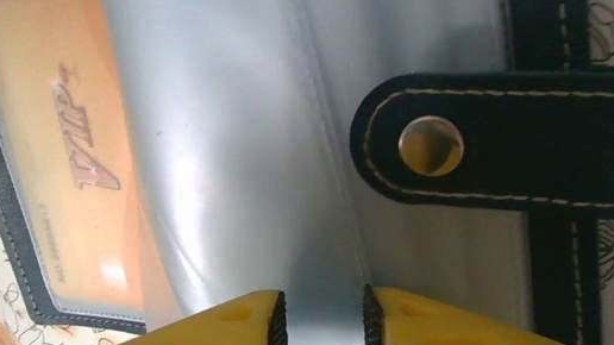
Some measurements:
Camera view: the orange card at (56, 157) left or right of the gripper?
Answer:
Left
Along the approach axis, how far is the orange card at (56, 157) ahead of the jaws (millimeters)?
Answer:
39 mm
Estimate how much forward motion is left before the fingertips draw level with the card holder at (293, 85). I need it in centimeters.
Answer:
1.2 cm
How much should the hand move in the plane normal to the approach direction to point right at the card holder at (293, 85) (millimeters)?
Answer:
Left by 6 mm and up by 43 mm
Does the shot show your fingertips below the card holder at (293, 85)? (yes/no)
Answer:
Yes
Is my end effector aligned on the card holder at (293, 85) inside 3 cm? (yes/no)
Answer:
No
